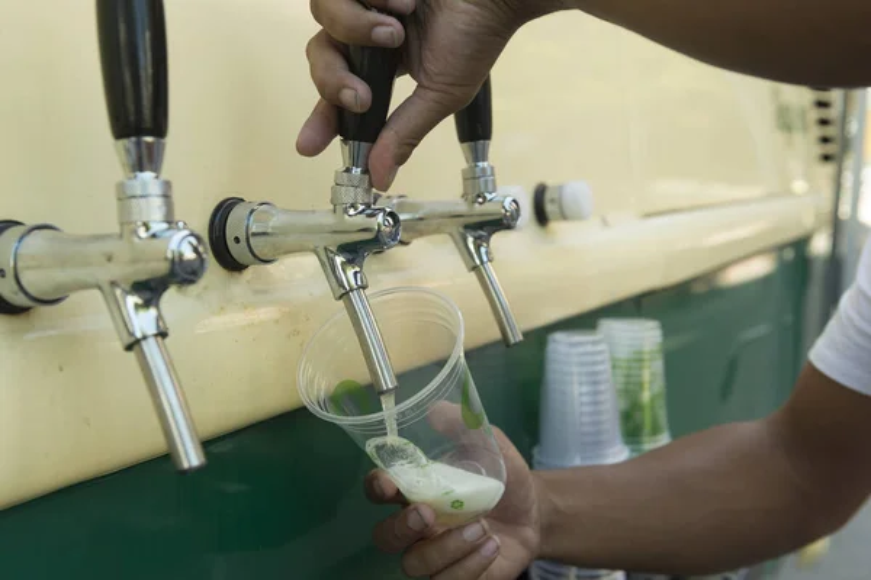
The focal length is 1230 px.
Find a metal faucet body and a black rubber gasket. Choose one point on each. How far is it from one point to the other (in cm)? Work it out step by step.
Metal faucet body: pixel (322, 239), depth ~ 78.7 cm
Black rubber gasket: pixel (221, 235), depth ~ 84.1 cm
Offset across the image ~ 7.5 cm
Depth offset = 84.1 - 78.7 = 5.4 cm
Straight-line distance = sqrt(offset across the image**2 + depth offset**2) = sqrt(7.5**2 + 5.4**2) = 9.2 cm
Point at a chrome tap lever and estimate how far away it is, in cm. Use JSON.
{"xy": [484, 193], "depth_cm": 91.2}
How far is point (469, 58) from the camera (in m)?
0.78
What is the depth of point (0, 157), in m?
0.73
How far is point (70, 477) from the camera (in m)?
0.75
